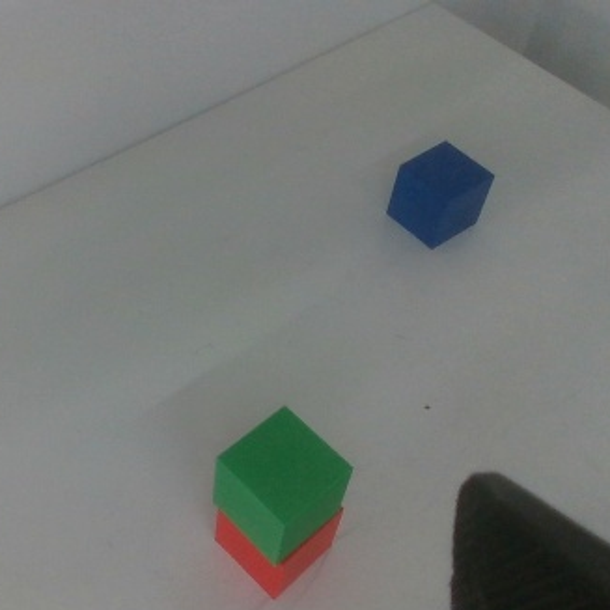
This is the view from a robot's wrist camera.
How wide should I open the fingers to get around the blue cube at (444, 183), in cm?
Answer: Around 7.4 cm, I'd say.
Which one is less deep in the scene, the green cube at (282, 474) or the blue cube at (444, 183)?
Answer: The green cube is nearer.
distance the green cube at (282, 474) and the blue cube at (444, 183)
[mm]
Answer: Around 327 mm.
